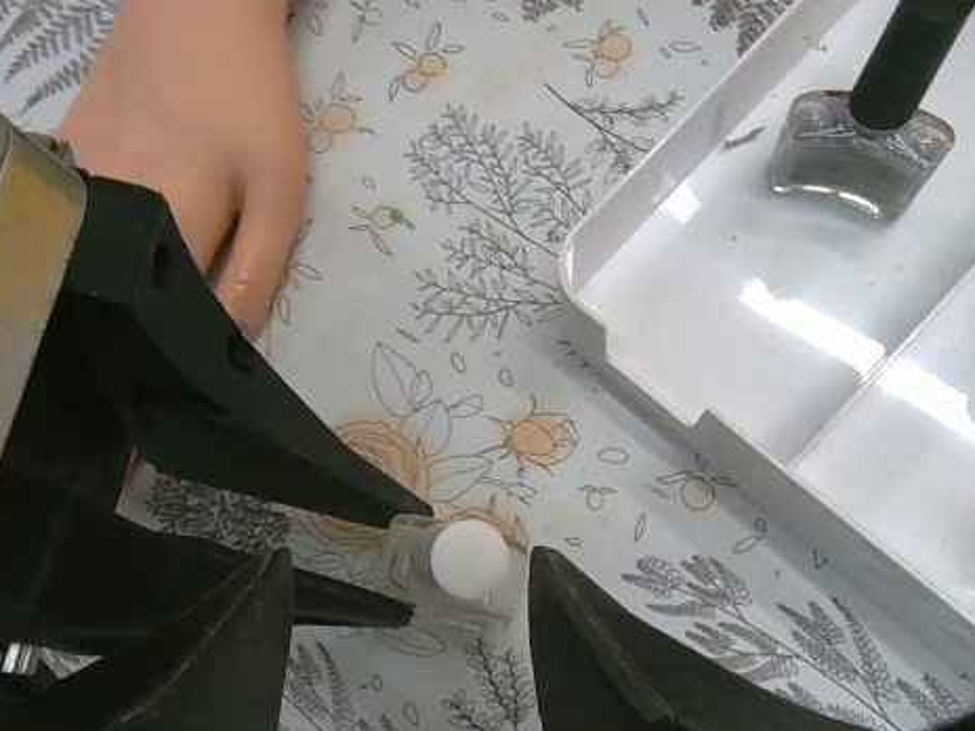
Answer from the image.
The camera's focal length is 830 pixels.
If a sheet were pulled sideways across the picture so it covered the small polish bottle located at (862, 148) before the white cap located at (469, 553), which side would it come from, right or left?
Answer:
right
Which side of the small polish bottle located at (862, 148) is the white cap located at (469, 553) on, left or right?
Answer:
left
